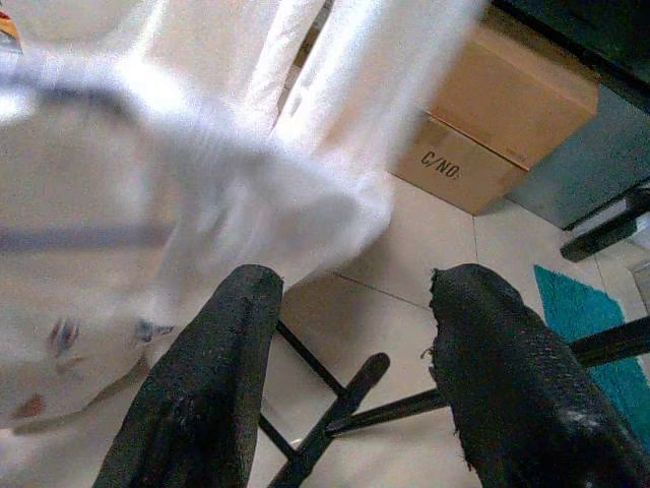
[INFO] viewer distance to the surface at (370,419): 59.1 centimetres
[INFO] foreground pick, the surface at (272,468) vs the surface at (41,464): The surface at (41,464)
[INFO] the surface at (232,337) compared to the surface at (415,188), nearer: The surface at (232,337)
[INFO] closest between the surface at (512,294) and the surface at (500,74): The surface at (512,294)
[INFO] Euclidean distance the surface at (232,337) to the surface at (41,464): 64.9 centimetres
[INFO] d(the surface at (500,74), the surface at (512,294)): 95.0 centimetres
